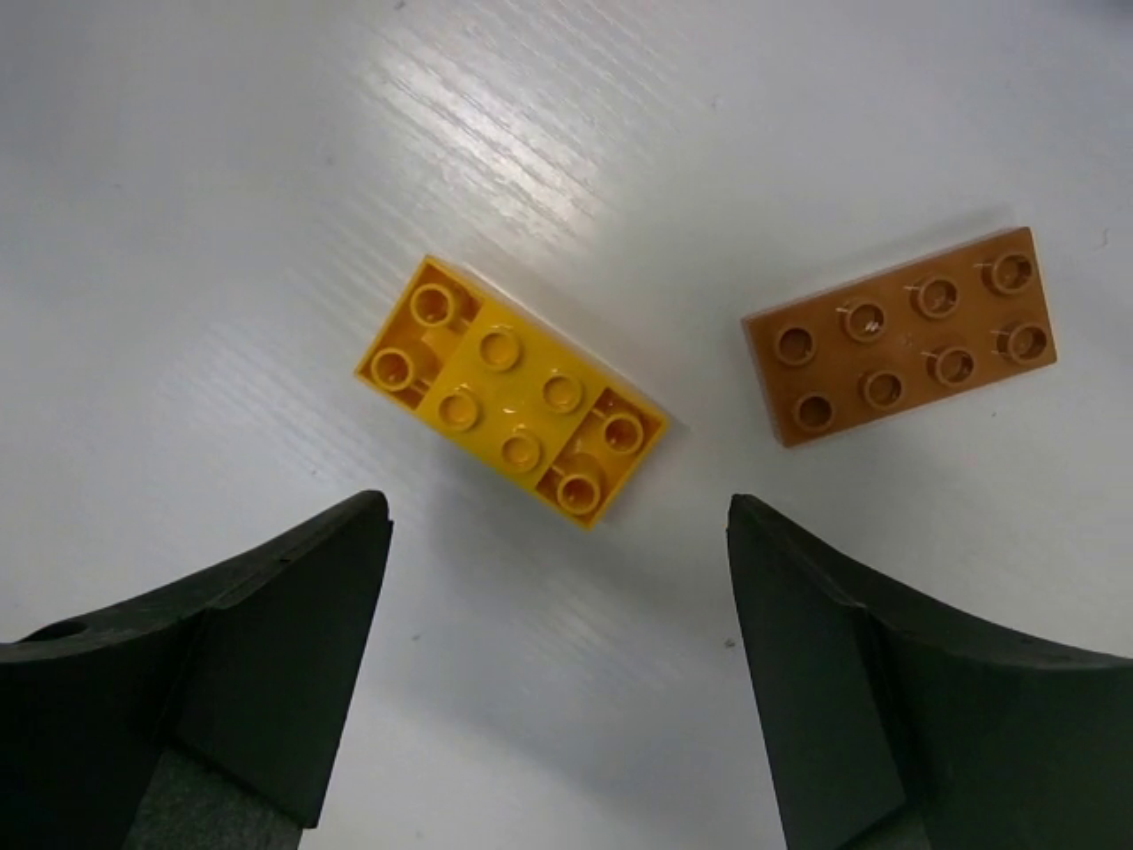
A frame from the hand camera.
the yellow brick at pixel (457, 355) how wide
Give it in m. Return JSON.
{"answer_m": 0.032}
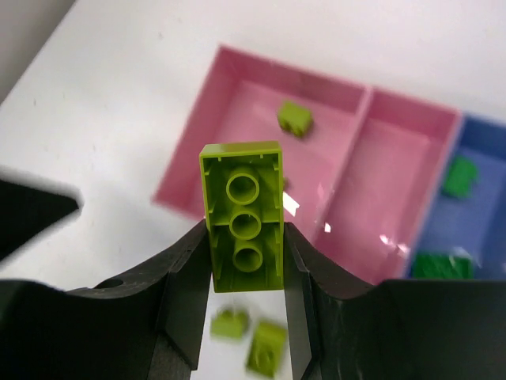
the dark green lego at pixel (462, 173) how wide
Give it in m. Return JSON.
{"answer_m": 0.021}
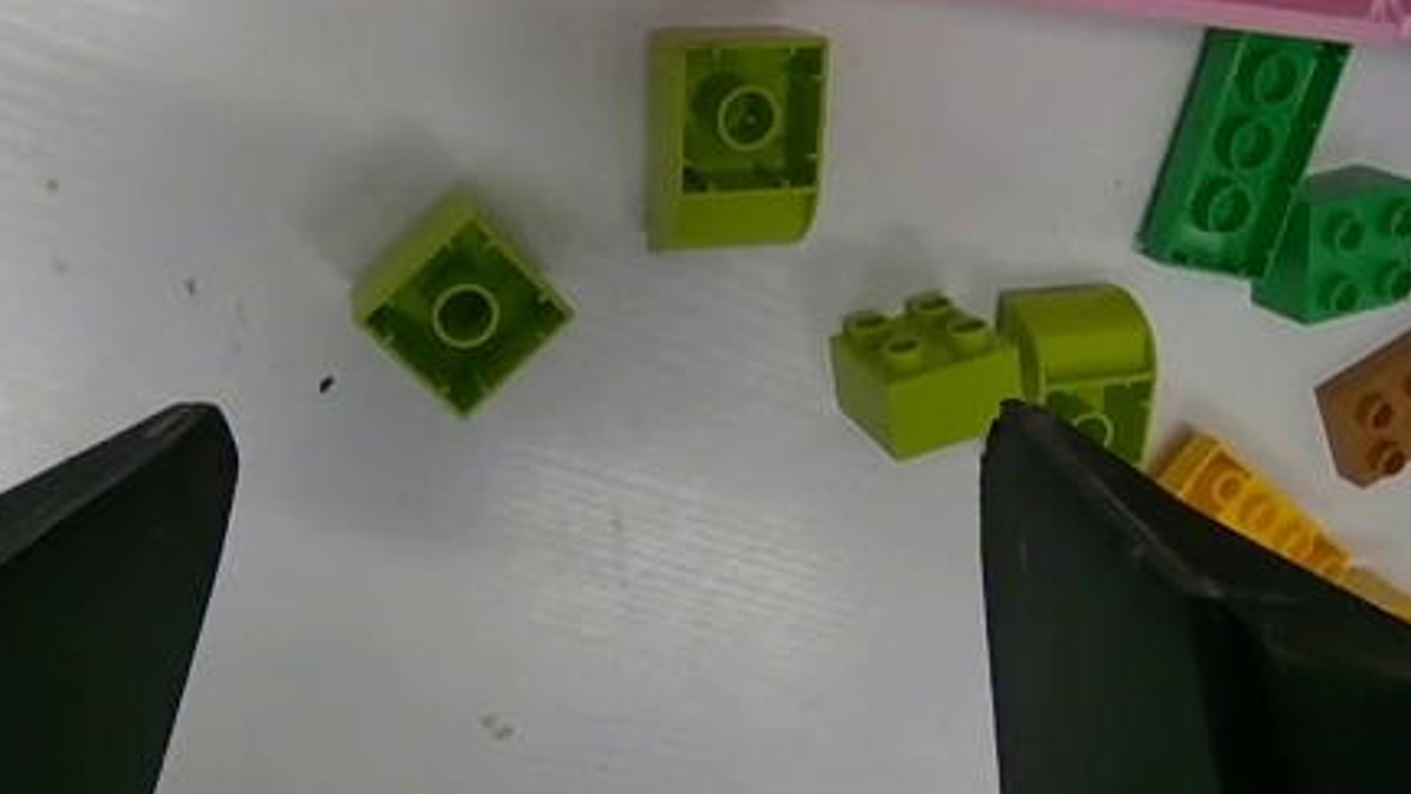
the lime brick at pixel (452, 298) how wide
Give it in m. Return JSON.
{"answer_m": 0.035}
